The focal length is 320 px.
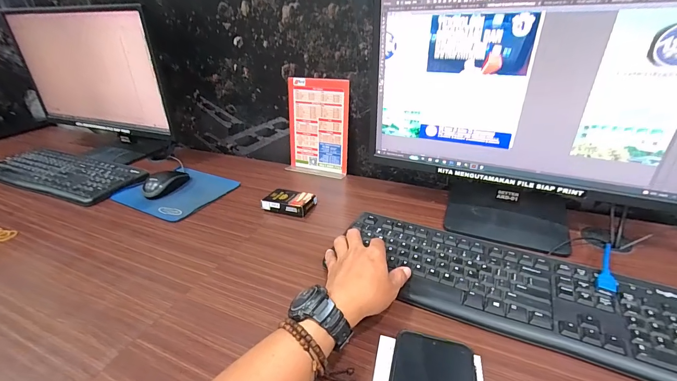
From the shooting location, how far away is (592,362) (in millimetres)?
327

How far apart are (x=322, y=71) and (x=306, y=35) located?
79 mm

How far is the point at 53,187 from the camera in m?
0.697

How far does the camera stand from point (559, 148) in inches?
18.53

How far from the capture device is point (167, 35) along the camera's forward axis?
826mm

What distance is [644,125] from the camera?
1.372 ft

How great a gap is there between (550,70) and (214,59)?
73.1 cm

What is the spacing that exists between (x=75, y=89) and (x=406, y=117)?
2.855 ft

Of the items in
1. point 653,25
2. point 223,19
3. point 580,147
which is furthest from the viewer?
point 223,19

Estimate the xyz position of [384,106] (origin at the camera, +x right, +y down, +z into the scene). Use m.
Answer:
(0.082, -0.149, 0.565)

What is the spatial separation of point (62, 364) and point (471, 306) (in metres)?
0.467

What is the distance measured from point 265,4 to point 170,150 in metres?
0.490

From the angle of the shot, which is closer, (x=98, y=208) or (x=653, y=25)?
(x=653, y=25)

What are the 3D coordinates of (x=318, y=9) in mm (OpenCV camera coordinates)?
(-39, -366, 640)

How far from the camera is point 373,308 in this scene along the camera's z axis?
33.4cm

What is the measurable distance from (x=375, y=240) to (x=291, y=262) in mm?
137

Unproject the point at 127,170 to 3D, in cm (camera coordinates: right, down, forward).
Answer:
(-50.6, -4.8, 76.3)

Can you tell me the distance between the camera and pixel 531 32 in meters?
0.430

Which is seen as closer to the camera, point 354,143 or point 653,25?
point 653,25

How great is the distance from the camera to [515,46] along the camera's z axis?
1.460 ft

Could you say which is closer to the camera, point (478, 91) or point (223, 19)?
point (478, 91)

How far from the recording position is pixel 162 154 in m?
0.901

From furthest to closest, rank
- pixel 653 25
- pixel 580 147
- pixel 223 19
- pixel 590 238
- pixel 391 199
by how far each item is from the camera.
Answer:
pixel 223 19 > pixel 391 199 > pixel 590 238 > pixel 580 147 > pixel 653 25
